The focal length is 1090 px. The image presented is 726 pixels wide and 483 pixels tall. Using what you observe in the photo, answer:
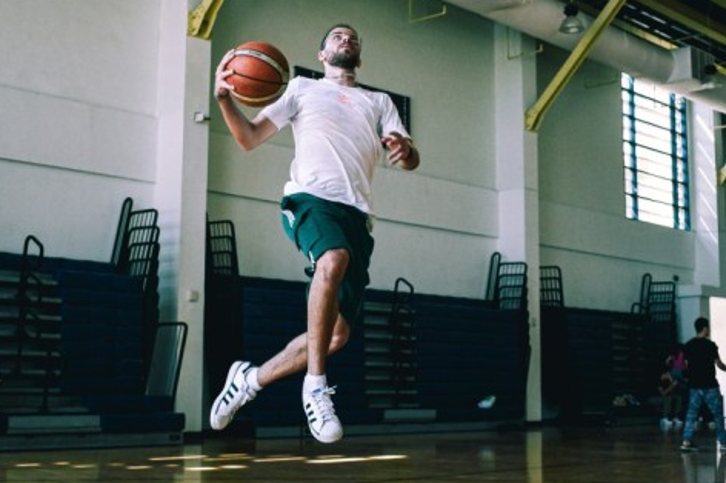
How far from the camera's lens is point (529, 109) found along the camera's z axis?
17781mm

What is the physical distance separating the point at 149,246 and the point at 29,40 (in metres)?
2.62

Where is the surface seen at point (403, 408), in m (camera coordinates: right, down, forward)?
(0.53, 2.19, 14.47)

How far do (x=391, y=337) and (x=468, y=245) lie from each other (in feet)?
9.63

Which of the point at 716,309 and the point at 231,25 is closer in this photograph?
the point at 231,25

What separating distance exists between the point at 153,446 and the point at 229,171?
411 centimetres

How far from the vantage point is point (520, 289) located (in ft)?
56.7

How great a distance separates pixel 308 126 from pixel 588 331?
14439 millimetres

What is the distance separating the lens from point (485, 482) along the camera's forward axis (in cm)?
709

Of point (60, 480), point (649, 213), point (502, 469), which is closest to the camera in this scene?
point (60, 480)

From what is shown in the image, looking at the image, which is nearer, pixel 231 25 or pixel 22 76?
pixel 22 76

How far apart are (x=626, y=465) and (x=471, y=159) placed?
9046 mm

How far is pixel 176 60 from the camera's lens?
12627 mm

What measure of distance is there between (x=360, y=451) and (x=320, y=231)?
6623mm

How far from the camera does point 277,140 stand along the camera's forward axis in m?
14.2

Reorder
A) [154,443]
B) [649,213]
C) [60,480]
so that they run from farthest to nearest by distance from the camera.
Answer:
[649,213] → [154,443] → [60,480]

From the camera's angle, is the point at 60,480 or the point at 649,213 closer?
the point at 60,480

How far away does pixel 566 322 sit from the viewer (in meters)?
17.9

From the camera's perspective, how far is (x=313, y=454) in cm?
1018

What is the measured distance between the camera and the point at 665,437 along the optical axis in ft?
48.2

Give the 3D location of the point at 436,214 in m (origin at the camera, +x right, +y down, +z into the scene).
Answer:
(1.11, -0.41, 16.63)

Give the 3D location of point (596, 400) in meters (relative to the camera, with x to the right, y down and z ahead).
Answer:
(3.83, 2.61, 18.25)

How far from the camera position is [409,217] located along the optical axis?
16.2 m
